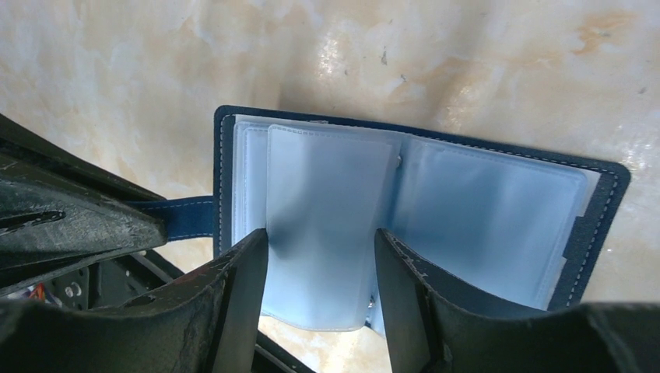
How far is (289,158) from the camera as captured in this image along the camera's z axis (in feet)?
0.45

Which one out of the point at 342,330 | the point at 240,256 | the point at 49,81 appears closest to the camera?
the point at 240,256

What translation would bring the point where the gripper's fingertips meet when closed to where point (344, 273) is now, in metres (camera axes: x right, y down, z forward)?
(0.010, 0.018, 0.002)

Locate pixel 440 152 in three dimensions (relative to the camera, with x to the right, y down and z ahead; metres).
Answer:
(0.043, -0.014, 0.132)

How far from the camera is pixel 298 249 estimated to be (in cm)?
14.8

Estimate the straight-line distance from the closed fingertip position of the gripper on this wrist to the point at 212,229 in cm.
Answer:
4.8

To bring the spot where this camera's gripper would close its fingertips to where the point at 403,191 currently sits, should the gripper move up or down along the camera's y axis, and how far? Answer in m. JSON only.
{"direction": "up", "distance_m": 0.019}

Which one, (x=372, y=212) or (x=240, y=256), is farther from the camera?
(x=372, y=212)

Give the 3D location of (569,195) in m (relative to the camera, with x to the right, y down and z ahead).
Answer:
(0.085, 0.002, 0.119)

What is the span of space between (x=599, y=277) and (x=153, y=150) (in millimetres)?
243

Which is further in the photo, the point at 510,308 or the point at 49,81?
the point at 49,81

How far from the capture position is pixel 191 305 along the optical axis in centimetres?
6.8

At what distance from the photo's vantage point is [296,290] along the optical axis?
0.507 ft

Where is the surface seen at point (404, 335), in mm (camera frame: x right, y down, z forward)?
(21, 41, 94)

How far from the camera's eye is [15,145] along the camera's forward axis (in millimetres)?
118

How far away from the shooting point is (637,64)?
0.11 m

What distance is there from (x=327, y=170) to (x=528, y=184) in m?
0.07

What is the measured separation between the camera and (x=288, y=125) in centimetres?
13.4

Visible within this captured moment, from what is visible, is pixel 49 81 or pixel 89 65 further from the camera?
pixel 49 81

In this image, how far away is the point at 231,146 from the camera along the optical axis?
0.452 ft

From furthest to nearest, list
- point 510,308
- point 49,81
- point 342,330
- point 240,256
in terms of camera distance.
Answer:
point 49,81 > point 342,330 > point 240,256 > point 510,308

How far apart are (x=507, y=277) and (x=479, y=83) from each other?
0.08m

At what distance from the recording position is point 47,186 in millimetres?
115

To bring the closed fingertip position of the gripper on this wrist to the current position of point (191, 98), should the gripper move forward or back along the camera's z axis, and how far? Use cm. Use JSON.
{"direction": "forward", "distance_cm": 4.4}

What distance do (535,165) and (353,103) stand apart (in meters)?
0.08

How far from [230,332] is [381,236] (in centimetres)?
6.7

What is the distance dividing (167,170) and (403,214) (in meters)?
0.16
